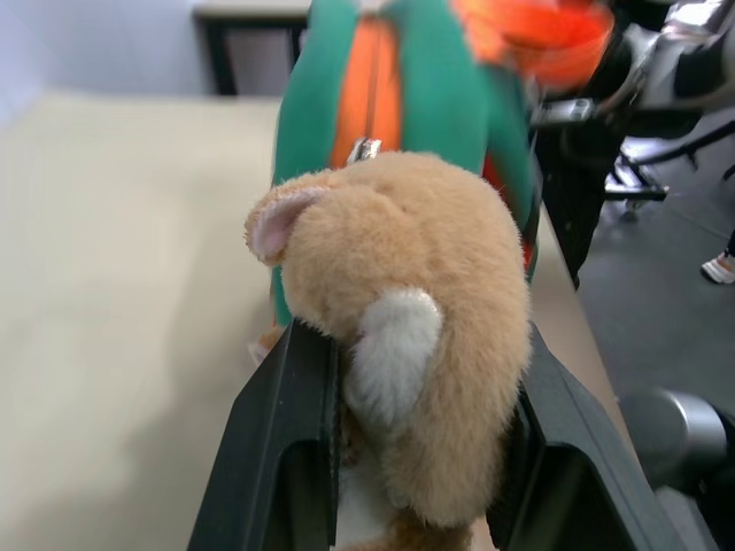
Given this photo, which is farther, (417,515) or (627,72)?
(627,72)

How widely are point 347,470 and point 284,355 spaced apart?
2.2 cm

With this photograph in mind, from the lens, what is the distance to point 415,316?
62 millimetres

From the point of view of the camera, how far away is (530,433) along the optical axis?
60mm

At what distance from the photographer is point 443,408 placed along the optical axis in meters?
0.062

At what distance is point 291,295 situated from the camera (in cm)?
7.3

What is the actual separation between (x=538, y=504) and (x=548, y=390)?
1.6 centimetres

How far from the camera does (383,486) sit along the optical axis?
70mm

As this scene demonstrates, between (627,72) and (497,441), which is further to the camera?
(627,72)

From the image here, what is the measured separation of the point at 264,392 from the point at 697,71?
360 millimetres

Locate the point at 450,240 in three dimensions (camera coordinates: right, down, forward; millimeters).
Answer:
(12, -5, 65)

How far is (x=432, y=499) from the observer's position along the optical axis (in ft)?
0.210

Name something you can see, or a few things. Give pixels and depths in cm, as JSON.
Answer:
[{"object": "plush", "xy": [403, 343], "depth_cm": 6.3}]

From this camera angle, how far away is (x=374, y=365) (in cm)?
6.4

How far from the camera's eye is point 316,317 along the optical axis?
0.070 meters

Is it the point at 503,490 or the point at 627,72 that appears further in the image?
the point at 627,72

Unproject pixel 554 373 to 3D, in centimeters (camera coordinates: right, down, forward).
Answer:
(2.7, 1.4, 6.5)
